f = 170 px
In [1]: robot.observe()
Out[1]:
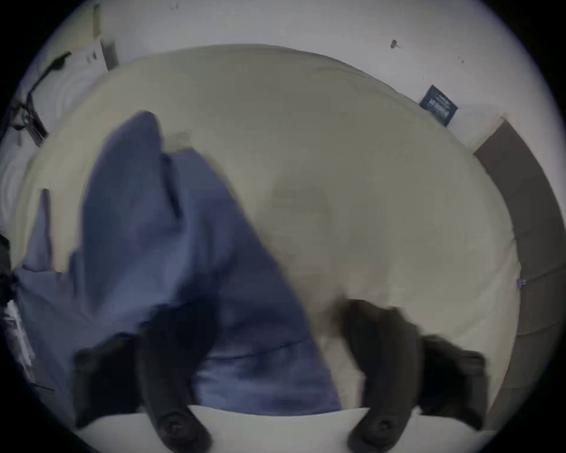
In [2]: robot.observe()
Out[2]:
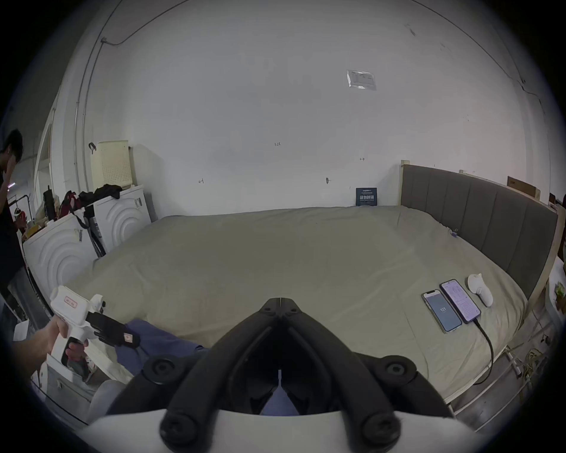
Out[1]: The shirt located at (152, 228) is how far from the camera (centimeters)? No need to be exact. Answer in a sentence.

The shirt located at (152, 228) appears at a camera distance of 9 cm.

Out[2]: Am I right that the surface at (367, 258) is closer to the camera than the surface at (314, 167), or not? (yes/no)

yes

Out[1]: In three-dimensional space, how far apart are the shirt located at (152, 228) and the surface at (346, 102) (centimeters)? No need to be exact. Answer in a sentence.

The segment joining the shirt located at (152, 228) and the surface at (346, 102) has a length of 29 cm.

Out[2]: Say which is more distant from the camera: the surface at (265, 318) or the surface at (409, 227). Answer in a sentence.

Comparing the surface at (409, 227) and the surface at (265, 318), the more distant object is the surface at (409, 227).

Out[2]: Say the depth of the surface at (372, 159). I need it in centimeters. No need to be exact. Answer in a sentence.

From where the picture was taken, the surface at (372, 159) is about 108 cm away.

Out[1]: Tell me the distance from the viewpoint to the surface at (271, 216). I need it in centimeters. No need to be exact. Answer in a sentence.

The surface at (271, 216) has a depth from the camera of 11 cm.

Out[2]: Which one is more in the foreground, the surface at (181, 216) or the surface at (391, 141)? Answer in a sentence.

Between the surface at (181, 216) and the surface at (391, 141), the one closer to the camera is the surface at (391, 141).

